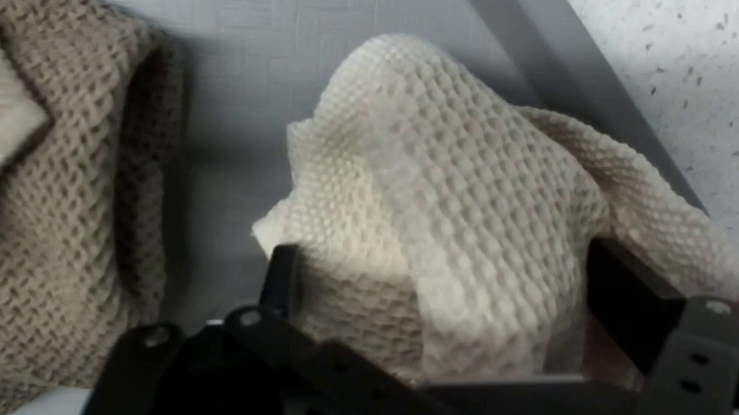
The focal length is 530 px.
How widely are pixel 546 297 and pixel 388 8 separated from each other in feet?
0.35

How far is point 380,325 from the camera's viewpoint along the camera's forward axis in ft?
0.49

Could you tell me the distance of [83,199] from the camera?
126 millimetres

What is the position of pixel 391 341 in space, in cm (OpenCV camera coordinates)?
(0.6, 3.8, 15.2)

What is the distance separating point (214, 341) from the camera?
0.11 meters

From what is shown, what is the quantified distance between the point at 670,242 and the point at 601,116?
0.05 meters

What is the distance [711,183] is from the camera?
21.5 cm

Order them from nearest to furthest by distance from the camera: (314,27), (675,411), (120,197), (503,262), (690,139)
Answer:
(675,411), (503,262), (120,197), (314,27), (690,139)

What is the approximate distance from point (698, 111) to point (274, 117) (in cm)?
15.6

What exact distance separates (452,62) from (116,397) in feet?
0.37

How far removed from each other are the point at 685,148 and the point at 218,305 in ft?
0.62

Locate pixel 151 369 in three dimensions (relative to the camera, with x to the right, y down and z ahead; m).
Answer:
(-0.039, 0.029, 0.094)

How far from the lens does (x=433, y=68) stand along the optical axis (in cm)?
14.1

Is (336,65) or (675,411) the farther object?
(336,65)

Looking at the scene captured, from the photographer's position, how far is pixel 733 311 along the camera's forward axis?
0.12 m

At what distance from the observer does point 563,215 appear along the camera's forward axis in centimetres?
13.5

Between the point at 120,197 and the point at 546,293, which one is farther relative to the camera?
the point at 120,197

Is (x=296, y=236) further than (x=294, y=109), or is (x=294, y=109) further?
(x=294, y=109)

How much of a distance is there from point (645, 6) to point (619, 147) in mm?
63

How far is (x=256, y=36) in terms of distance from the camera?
0.17 m

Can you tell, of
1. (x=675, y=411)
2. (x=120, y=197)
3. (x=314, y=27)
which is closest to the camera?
(x=675, y=411)

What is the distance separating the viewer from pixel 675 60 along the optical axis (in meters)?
0.20

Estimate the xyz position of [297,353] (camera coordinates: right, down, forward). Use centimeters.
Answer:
(-1.3, 2.7, 9.7)
